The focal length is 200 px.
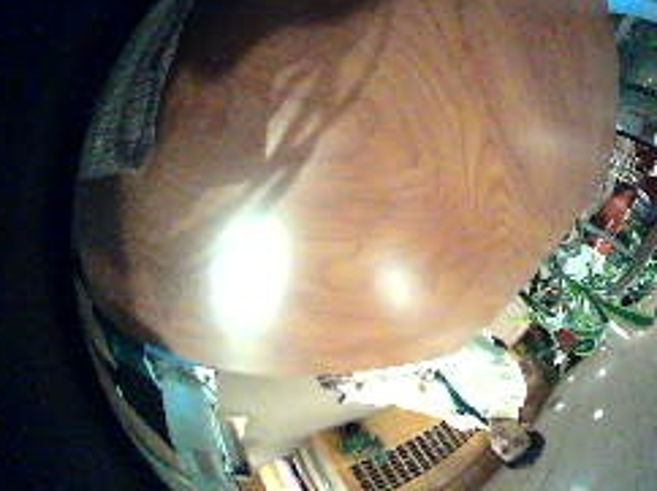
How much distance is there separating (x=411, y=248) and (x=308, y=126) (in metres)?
0.112

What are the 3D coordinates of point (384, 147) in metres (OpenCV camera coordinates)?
(0.027, -0.054, 0.104)

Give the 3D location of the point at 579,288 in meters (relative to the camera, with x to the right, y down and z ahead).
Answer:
(0.699, 0.157, 0.274)

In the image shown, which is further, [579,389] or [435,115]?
[579,389]

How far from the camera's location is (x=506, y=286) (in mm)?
248

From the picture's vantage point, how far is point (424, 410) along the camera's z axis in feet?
2.257

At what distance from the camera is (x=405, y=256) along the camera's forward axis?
0.511 ft

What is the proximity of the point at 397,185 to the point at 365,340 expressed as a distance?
6.83 inches

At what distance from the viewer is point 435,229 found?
0.475 ft

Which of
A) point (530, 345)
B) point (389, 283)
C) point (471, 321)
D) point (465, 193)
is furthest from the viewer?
point (530, 345)

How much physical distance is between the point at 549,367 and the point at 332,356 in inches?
297.10

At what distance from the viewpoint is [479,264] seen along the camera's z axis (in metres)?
0.188

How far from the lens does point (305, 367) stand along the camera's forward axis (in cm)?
22.5

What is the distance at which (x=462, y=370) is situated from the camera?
1.822 feet

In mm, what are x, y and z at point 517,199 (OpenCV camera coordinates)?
(181, -48, 138)

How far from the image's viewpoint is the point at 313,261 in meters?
0.144

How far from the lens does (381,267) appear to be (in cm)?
15.8

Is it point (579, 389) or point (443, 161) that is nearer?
point (443, 161)

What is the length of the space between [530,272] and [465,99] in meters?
0.378

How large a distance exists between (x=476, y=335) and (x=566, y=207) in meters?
0.335

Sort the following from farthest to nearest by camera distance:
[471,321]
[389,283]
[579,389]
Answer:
1. [579,389]
2. [471,321]
3. [389,283]

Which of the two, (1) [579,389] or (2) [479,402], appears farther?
(1) [579,389]

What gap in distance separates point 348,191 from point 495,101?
11.8cm
